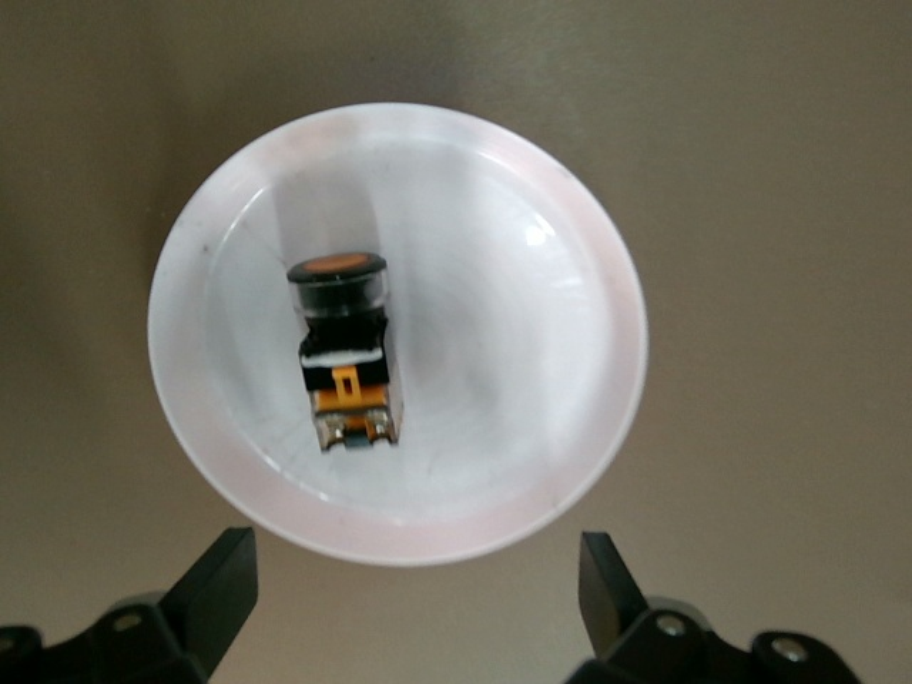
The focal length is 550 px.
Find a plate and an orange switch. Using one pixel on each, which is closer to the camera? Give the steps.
Plate: at (597, 284), depth ≈ 20.8 cm
Orange switch: at (346, 358), depth ≈ 18.7 cm
Comparison: 18.7 < 20.8
Answer: orange switch
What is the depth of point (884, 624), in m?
0.292
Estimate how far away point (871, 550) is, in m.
0.273
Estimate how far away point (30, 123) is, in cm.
18.9
